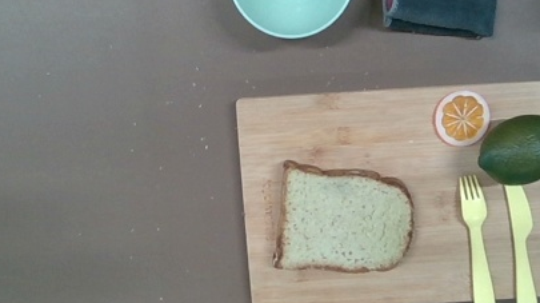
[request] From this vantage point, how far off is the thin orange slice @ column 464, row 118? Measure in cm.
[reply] ~53.3 cm
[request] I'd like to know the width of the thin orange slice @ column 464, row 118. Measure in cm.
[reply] ~5.8 cm
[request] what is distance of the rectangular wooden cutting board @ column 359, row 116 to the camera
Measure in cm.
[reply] ~54.1 cm
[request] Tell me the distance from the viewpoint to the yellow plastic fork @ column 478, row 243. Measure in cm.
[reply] ~55.5 cm
